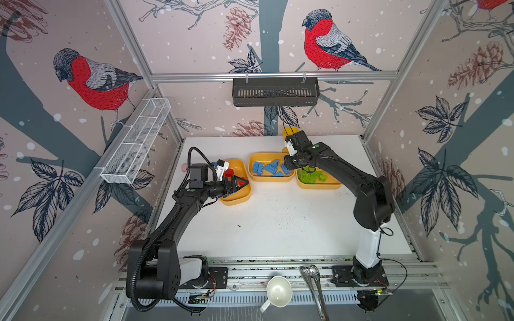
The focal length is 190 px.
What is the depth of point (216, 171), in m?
0.781
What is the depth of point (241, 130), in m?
1.263
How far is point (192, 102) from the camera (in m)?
1.103
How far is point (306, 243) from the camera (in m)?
0.838
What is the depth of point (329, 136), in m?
1.261
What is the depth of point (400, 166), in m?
0.982
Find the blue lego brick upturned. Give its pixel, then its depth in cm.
(258, 167), 106.8 cm
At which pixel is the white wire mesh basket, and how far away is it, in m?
(144, 125), 0.872 m
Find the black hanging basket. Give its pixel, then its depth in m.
(304, 91), 0.979 m
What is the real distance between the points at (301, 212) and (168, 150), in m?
0.870
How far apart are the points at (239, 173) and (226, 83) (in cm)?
48.0
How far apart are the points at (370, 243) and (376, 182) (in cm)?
19.4
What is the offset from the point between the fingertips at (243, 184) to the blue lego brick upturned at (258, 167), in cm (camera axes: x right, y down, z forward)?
5.7, -5.9, 24.6
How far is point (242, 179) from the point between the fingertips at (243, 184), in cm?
5.9
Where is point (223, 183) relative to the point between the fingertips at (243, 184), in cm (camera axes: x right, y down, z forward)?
-6.8, -1.7, -7.6
